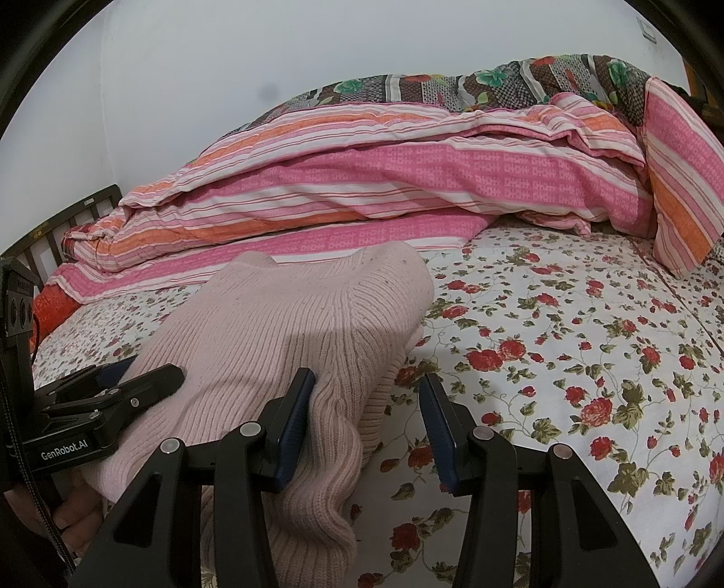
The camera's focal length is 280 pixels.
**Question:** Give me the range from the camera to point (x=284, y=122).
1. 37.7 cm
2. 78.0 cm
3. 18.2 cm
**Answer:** 1. 37.7 cm

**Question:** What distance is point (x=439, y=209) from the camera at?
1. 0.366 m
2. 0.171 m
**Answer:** 1. 0.366 m

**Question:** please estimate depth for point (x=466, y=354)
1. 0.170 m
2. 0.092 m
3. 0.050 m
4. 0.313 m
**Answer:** 1. 0.170 m

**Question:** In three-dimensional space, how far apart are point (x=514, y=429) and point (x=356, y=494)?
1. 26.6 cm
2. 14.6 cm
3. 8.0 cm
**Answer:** 3. 8.0 cm

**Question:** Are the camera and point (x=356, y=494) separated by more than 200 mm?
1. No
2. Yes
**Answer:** 1. No

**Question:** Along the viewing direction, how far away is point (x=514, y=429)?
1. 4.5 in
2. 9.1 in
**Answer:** 1. 4.5 in

